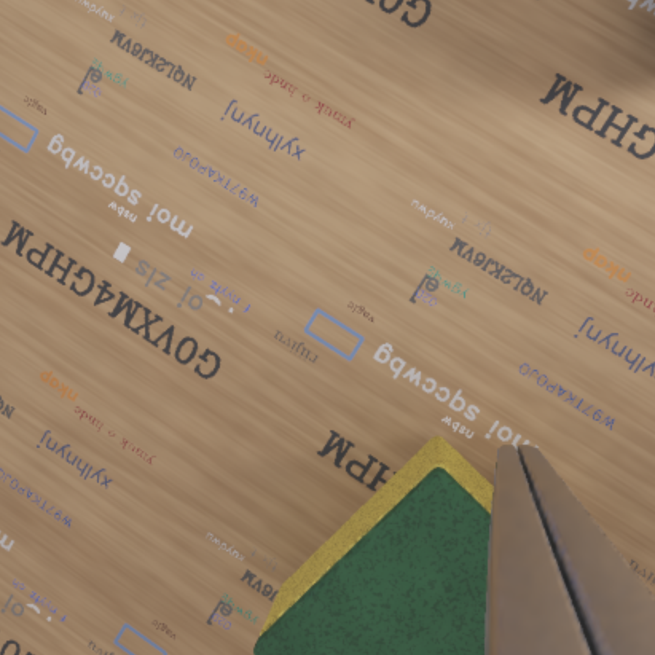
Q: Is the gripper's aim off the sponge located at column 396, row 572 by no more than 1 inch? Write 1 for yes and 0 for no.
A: 0
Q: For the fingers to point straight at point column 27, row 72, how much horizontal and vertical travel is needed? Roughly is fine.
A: 7 inches to the left, 3 inches up
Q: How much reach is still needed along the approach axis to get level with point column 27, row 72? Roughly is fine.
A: Around 6 inches
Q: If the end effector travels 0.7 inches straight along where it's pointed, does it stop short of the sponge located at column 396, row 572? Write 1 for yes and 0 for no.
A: 1
